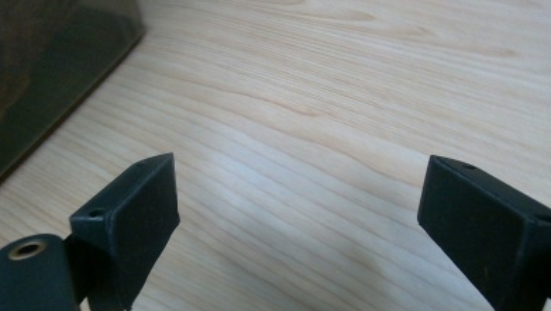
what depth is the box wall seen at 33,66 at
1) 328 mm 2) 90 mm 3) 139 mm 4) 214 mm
3
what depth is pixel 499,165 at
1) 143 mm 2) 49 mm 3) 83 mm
1
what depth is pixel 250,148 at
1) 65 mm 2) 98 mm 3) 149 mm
3
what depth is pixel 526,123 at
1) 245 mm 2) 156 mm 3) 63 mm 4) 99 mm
2
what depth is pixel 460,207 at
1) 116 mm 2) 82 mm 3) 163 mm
2
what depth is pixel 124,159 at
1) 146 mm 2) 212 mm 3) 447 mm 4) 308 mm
1
